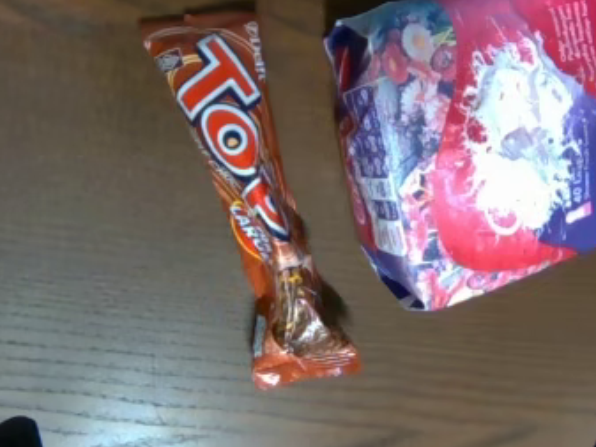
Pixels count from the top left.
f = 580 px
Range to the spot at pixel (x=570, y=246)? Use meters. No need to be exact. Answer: 0.26 m
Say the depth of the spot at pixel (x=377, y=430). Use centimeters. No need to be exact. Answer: 31 cm
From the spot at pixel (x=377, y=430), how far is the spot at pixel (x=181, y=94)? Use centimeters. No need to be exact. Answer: 21 cm
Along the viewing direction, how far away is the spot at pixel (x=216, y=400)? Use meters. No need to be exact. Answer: 0.29 m
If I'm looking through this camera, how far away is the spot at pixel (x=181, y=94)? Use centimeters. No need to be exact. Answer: 24 cm
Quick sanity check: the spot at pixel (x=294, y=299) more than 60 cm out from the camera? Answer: nope
